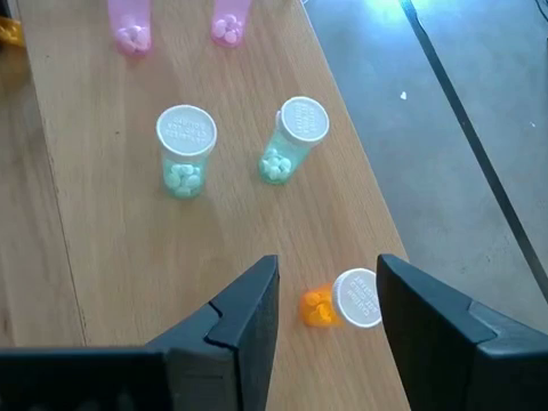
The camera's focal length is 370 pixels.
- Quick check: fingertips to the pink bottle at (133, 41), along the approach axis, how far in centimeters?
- 15 cm
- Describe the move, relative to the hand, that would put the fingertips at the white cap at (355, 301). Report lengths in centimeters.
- 1 cm right, 4 cm down and 4 cm forward
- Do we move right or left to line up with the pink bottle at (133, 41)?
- left
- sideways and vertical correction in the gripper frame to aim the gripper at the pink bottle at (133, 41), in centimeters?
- 11 cm left and 7 cm up
